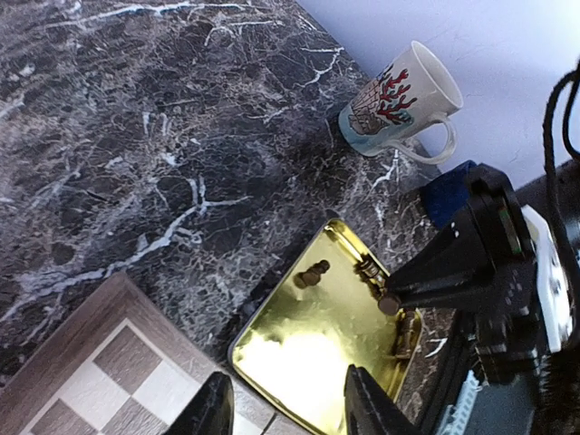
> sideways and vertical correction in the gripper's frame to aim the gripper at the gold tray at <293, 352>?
right 0.006 meters, down 0.111 meters
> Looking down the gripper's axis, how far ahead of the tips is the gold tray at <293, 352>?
0.112 meters
